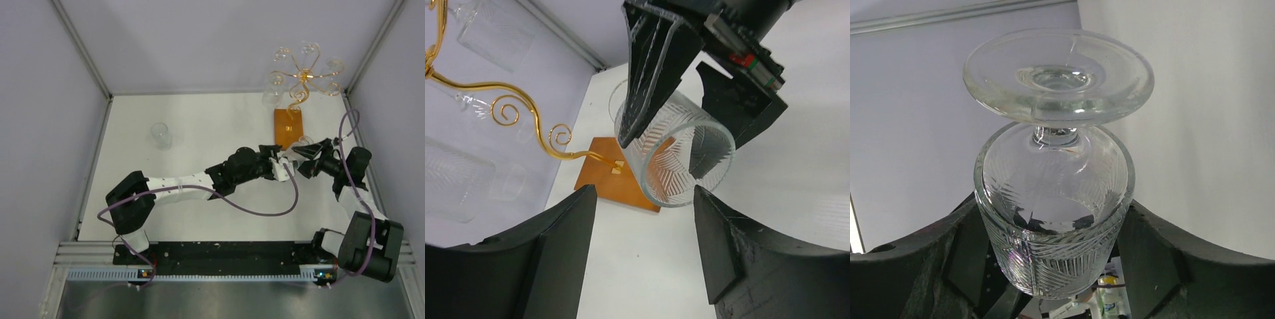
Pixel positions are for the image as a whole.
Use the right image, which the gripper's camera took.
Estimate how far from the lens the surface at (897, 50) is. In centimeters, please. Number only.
87.7

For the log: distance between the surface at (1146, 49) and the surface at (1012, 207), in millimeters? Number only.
397

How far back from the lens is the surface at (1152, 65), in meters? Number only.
0.399

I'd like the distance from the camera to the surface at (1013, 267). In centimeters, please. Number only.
11.7

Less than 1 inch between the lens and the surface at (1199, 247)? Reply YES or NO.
NO

